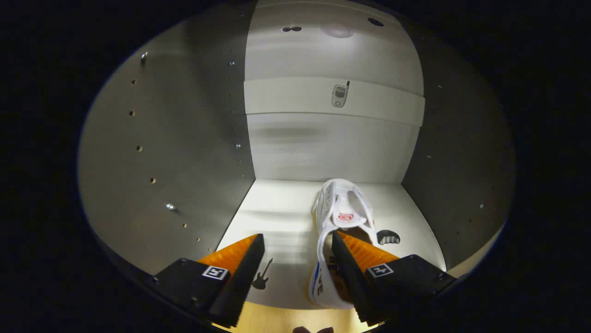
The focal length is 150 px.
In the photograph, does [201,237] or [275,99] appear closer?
[201,237]

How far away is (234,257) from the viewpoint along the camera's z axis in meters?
0.089

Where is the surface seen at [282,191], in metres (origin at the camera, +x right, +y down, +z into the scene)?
(-0.033, 0.042, 0.292)

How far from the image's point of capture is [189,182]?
127mm

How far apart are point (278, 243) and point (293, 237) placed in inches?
0.89

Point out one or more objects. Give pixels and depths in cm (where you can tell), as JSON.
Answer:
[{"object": "phone sticker", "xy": [339, 95], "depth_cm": 21.7}, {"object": "open shoe cabinet", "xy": [184, 152], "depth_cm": 11.7}, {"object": "back panel", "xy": [322, 148], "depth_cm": 27.7}, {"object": "red logo", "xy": [345, 217]}, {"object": "horizontal strip", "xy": [286, 97], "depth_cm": 22.7}]

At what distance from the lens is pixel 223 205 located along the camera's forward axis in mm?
193

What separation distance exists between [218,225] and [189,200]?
71 millimetres

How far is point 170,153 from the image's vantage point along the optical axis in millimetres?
97

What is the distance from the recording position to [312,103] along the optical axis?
231mm

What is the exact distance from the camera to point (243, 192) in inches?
10.46

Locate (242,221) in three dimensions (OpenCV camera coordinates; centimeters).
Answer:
(-8.9, 8.8, 21.5)

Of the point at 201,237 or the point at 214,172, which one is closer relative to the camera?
the point at 201,237

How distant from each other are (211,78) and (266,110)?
12.6cm

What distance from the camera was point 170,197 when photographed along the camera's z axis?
0.320 ft

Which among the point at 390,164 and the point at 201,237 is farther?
the point at 390,164

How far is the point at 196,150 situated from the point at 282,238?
0.165 m

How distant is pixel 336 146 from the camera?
27.3 centimetres
